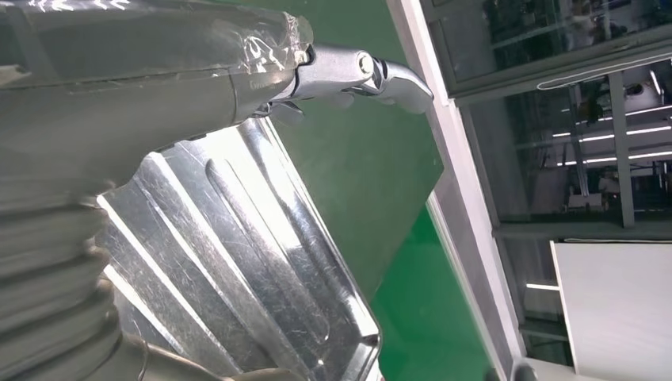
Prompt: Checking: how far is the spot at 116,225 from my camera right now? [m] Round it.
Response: Relative to the camera, the spot at 116,225 sits at a depth of 0.20 metres.

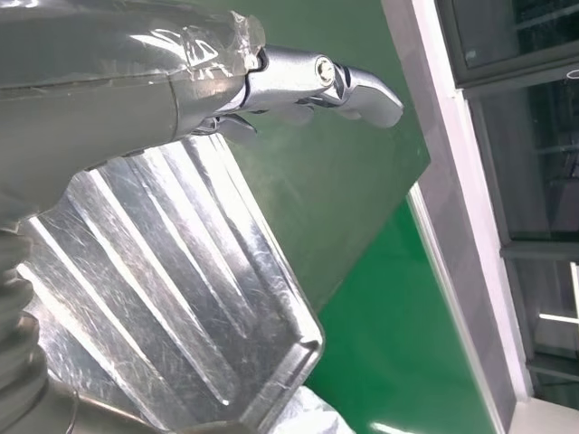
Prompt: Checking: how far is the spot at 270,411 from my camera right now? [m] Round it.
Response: Relative to the camera, the spot at 270,411 sits at a depth of 0.33 metres.

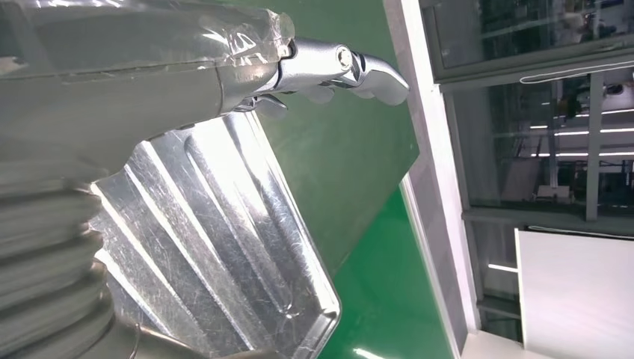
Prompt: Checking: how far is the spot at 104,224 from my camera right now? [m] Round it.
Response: Relative to the camera, the spot at 104,224 sits at a depth of 0.21 metres.

